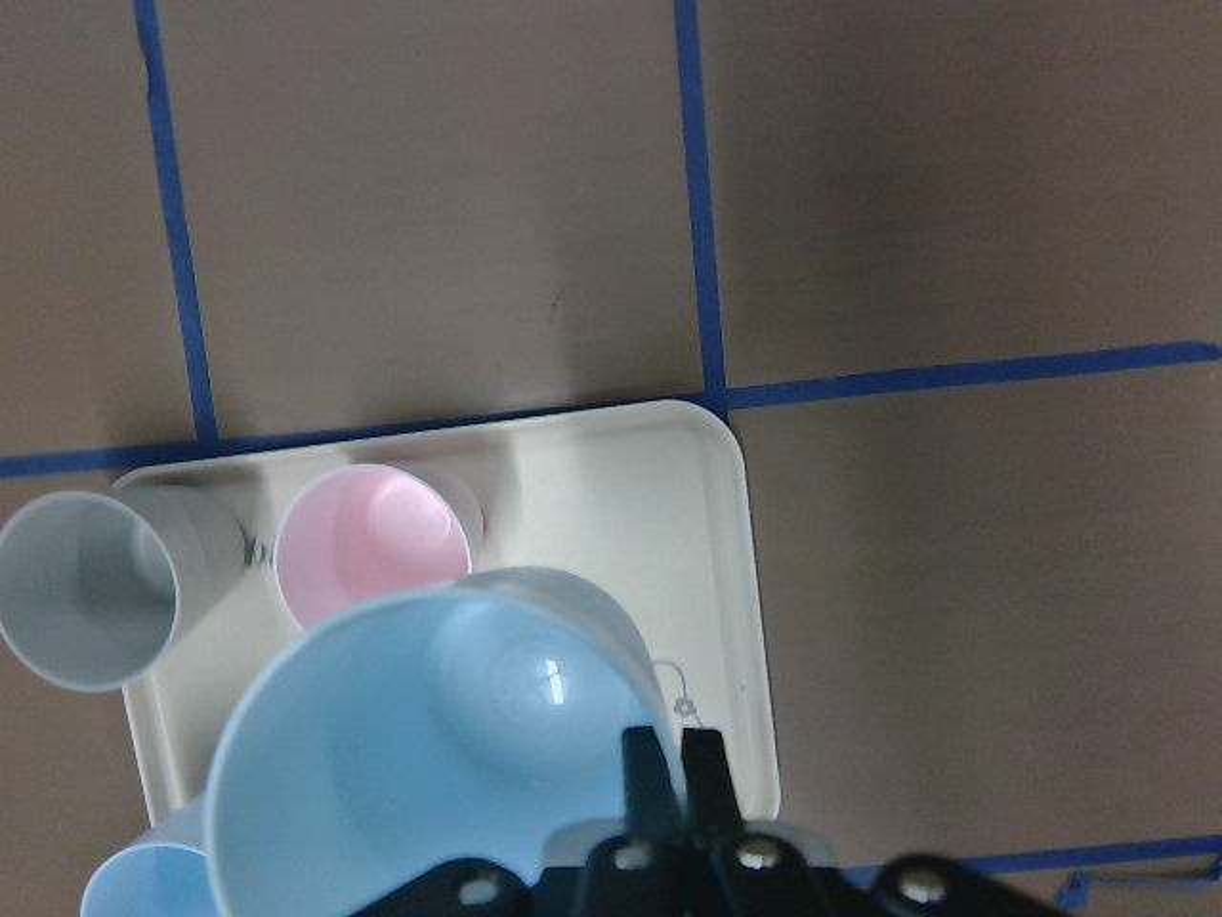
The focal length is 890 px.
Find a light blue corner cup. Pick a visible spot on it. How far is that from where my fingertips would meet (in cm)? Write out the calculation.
Where the fingertips would meet: pixel (684, 780), depth ≈ 16.0 cm
Light blue corner cup: pixel (443, 725), depth ≈ 20.8 cm
Ahead = object depth - fingertip depth = 20.8 - 16.0 = 4.8 cm
Right of the fingertips ≈ -5.3 cm
Down from the fingertips ≈ 0.4 cm
Straight-line distance = √(ahead² + right² + down²) = √(4.8² + (-5.3)² + 0.4²) = 7.2 cm
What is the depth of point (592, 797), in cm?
20.1
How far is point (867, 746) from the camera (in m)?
0.432
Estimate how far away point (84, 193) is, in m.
0.407
